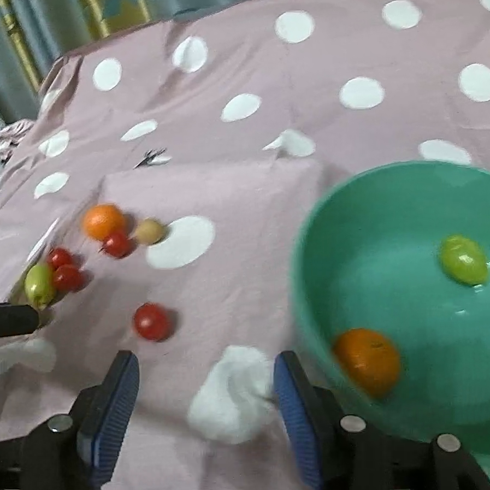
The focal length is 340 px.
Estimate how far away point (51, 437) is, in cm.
6.8
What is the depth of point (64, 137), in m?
0.63
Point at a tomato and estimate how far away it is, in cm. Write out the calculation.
Pixel: (152, 323)
Opposite edges: (133, 322), (171, 322)
Apparent size = 171 − 133 = 38 px
Physical size ≈ 2.9 cm
Distance from the camera = focal length × physical size ÷ apparent size = 340 × 2.9 ÷ 38 = 25.9 cm
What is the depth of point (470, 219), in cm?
19.8
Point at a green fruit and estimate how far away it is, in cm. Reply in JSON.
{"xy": [461, 256], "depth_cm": 19.5}
